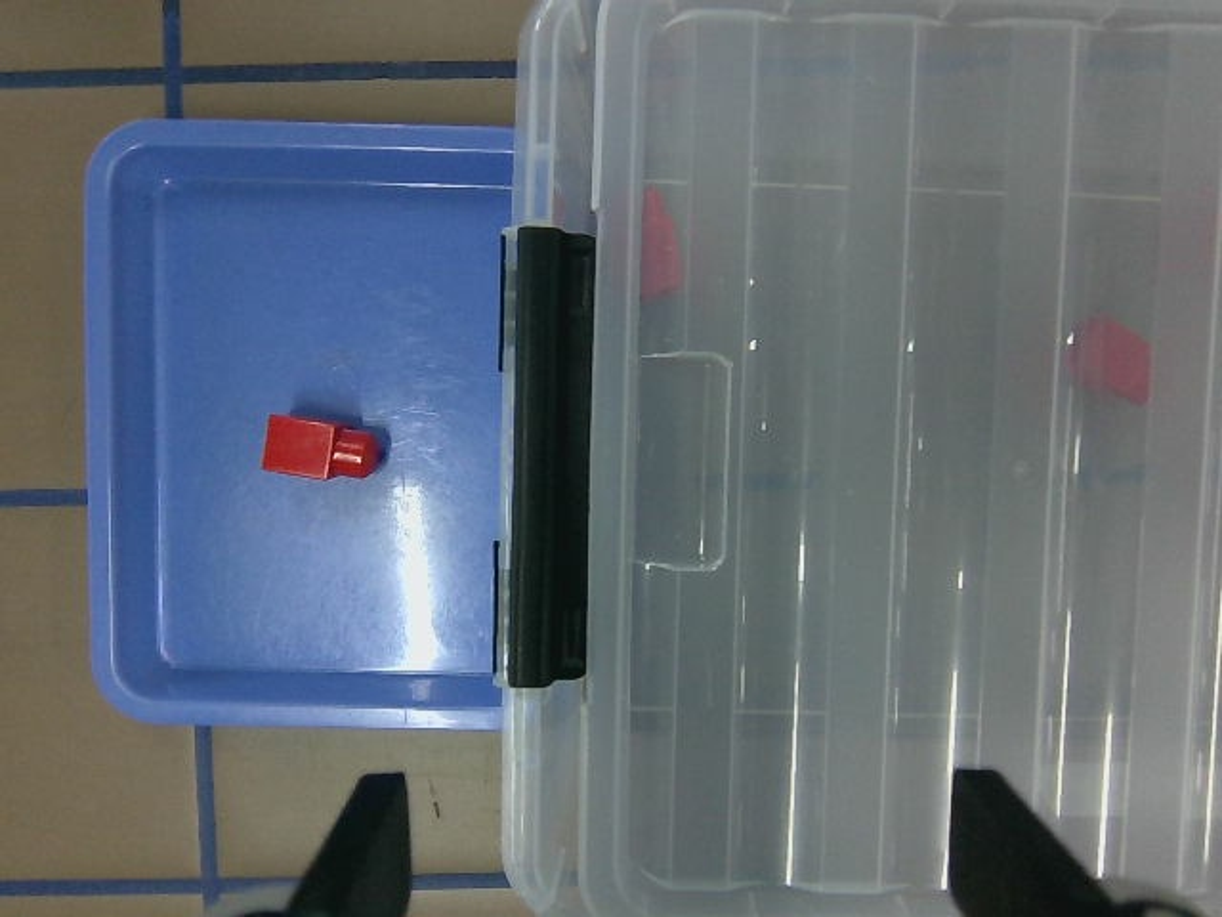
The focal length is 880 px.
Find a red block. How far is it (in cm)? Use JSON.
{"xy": [1104, 354], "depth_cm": 34.5}
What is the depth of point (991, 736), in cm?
35.5
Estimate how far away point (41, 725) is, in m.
0.53
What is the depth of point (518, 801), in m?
0.35
